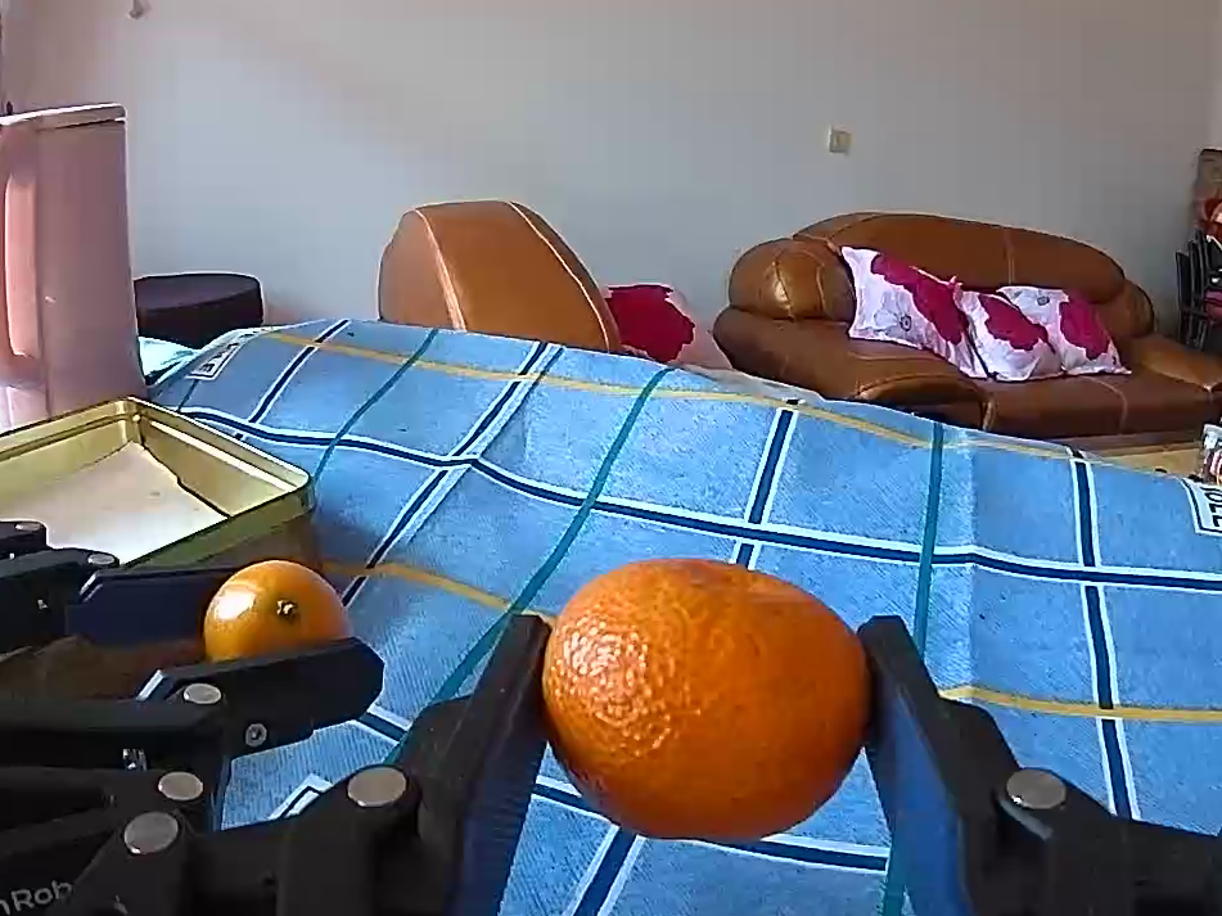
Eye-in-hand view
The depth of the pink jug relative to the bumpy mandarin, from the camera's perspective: farther.
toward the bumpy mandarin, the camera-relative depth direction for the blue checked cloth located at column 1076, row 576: closer
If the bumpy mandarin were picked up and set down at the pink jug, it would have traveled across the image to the left.
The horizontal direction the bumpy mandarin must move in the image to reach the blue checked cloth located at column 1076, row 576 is right.
